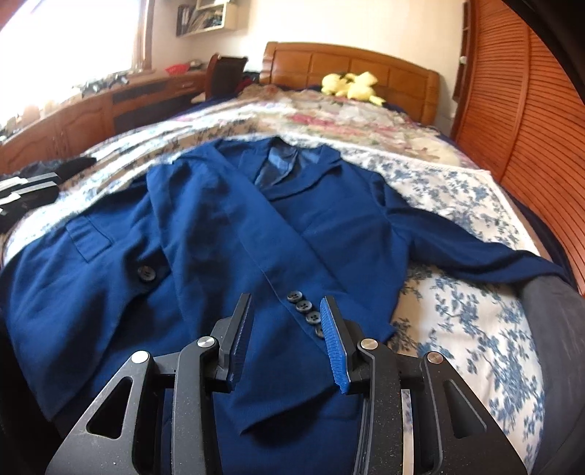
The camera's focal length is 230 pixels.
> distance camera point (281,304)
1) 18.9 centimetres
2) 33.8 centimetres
1
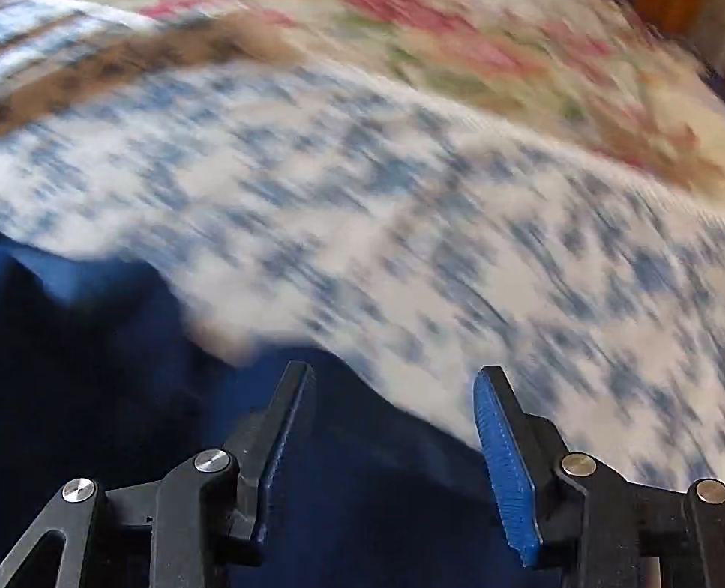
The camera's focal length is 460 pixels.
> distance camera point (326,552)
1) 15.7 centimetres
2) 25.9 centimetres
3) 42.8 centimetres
1
